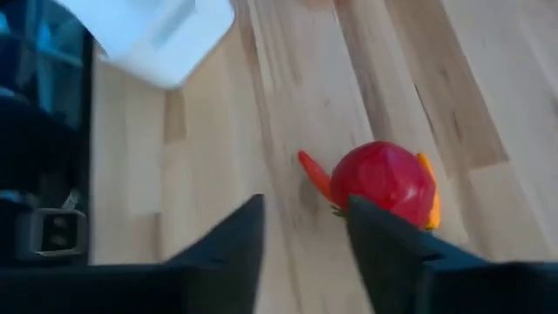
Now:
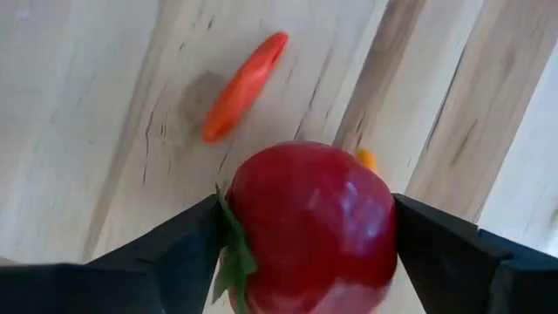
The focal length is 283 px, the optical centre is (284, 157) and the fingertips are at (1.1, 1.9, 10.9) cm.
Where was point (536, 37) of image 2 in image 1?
[448, 52]
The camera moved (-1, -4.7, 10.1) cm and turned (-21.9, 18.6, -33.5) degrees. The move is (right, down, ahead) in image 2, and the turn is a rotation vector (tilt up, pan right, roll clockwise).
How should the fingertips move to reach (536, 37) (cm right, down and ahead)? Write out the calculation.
Match in image 1: (448, 52)
Lens distortion: small
Without the rotation = (448, 52) rotated by (21.9, -18.6, 33.5) degrees = (419, 32)
Parallax in x = 419 - 536 = -117 px
Pixels from centre = 419 - 284 = 135 px
Depth = (focal length · move right - pixels from centre · move ahead) / parallax = (283 · (-1) - 135 · 10.1) / (-117) = (-283 - 1363.5) / (-117) = -1646.5 / (-117) = 14.1 cm
Right of the camera = (x - centre x) · depth / focal length = (536 - 284) · 14.1 / 283 = 12.6 cm
Down from the camera = (y - centre y) · depth / focal length = (37 - 157) · 14.1 / 283 = -6.0 cm
Offset = (right, down, depth) - fingertips = (12.6, -6.0, 14.1) - (1.1, 1.9, 10.9) = (11.5, -7.9, 3.2) cm
Would closing now pinch that exact spot? no
